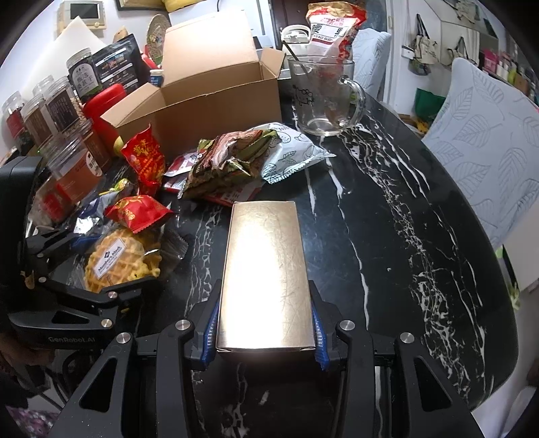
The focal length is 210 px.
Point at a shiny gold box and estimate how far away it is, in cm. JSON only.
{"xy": [264, 312], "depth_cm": 8.8}
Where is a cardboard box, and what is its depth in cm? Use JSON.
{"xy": [216, 76], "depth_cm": 36.0}
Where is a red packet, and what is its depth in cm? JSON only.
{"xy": [143, 154], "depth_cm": 20.0}
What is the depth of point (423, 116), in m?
1.384
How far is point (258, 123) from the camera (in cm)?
25.0
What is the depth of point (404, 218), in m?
0.165
